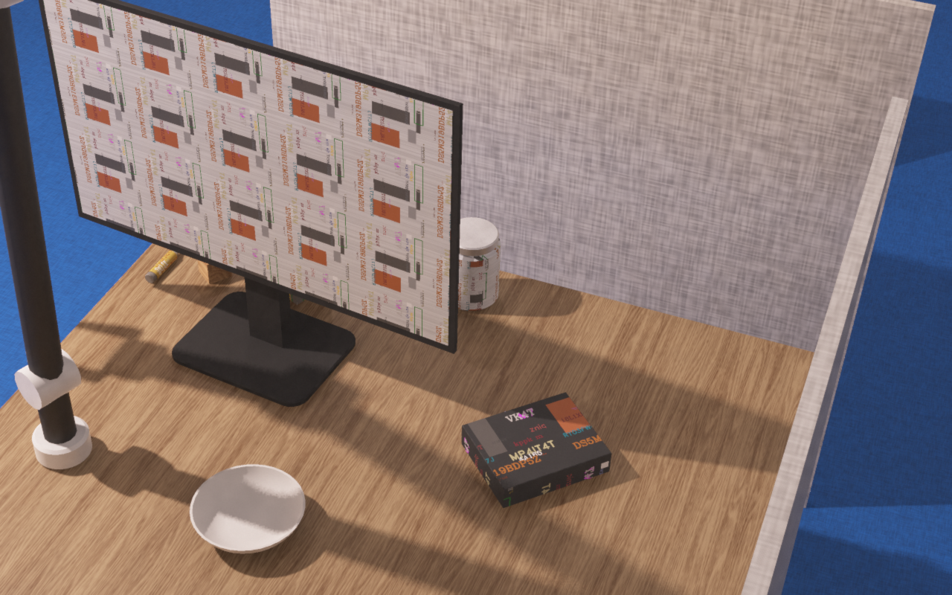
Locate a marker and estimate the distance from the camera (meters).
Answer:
(161, 266), 2.150 meters

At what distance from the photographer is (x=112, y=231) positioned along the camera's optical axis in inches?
128.09

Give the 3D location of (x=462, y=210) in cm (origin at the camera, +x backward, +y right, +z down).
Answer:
(-253.7, -2.3, -15.4)

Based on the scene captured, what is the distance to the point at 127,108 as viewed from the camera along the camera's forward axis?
6.148ft

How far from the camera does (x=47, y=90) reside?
370.0cm

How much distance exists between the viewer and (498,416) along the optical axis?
1.896 m

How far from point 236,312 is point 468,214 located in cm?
59.0

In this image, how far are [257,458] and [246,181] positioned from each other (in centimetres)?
36.0

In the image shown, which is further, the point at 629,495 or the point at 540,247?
the point at 540,247

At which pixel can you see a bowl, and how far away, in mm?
(248, 508), 1805 mm

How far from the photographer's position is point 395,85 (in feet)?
5.389

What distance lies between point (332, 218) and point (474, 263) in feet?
0.988

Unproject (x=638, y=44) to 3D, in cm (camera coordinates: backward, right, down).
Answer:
(-220.9, 24.9, -38.9)

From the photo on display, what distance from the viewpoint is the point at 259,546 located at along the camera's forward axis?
5.756 ft

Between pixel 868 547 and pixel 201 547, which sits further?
pixel 868 547

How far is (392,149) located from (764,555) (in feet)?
2.318

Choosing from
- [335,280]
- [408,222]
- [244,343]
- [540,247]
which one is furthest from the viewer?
[540,247]

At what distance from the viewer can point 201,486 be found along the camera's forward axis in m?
1.789

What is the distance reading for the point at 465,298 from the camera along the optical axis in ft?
6.864
